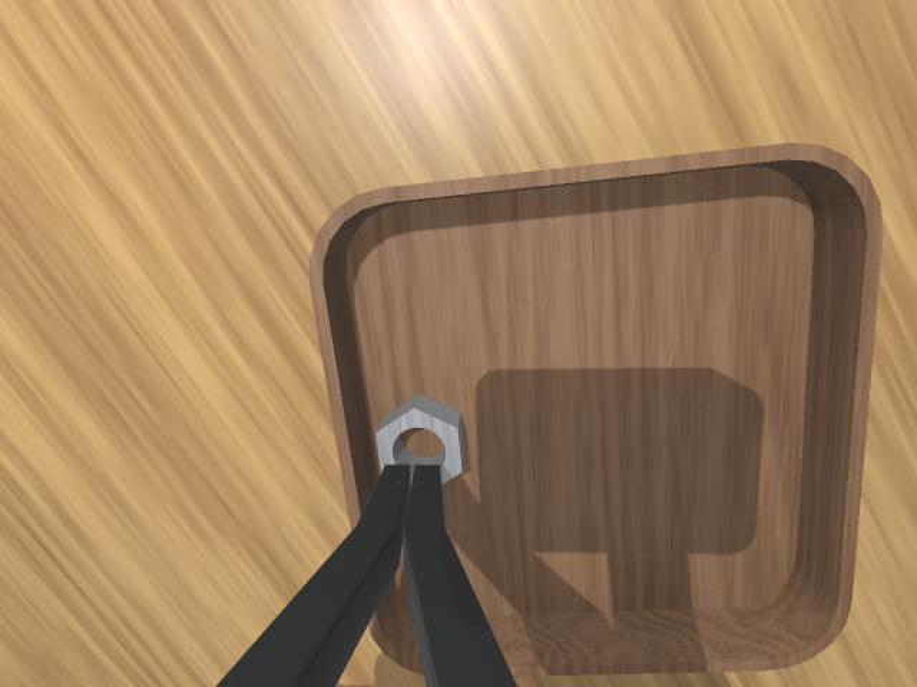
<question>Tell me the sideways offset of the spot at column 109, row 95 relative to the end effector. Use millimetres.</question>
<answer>70 mm left or so.</answer>
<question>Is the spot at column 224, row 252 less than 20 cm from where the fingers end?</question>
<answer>Yes.</answer>
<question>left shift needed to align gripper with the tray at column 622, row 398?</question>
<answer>No.</answer>
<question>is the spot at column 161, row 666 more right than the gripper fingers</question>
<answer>No.</answer>
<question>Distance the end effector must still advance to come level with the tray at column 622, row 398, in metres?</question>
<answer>Roughly 0.012 m ahead of the tips.</answer>
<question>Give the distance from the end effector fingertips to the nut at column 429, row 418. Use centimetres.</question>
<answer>Distance is 1.5 cm.</answer>
